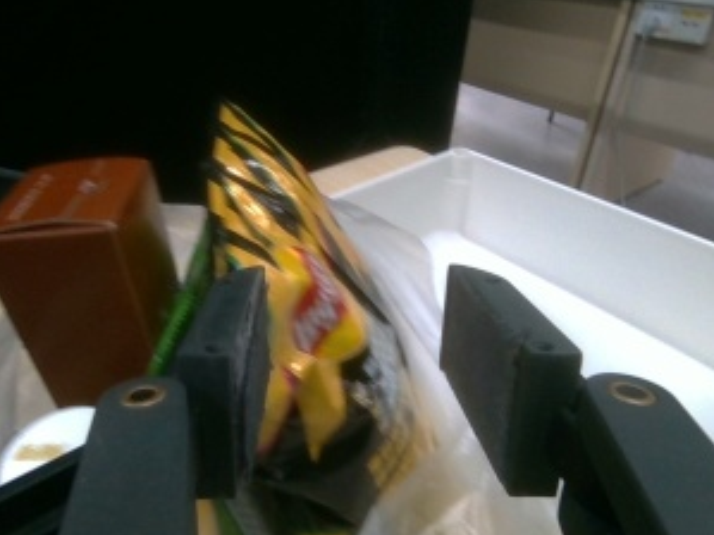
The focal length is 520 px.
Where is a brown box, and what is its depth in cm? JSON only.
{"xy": [70, 242], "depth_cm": 17.1}
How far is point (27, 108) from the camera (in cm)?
110.0
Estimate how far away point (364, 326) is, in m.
0.17
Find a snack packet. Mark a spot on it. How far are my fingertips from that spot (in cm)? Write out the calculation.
Where the fingertips would meet: at (350, 303), depth ~ 11.2 cm
Snack packet: at (342, 440), depth ~ 16.6 cm
Forward = object depth - fingertip depth = 16.6 - 11.2 = 5.4 cm
Right of the fingertips ~ 0.2 cm
Down from the fingertips ~ 4.7 cm
Straight-line distance = sqrt(forward**2 + right**2 + down**2) = sqrt(5.4**2 + 0.2**2 + 4.7**2) = 7.2 cm
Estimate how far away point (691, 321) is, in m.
0.36
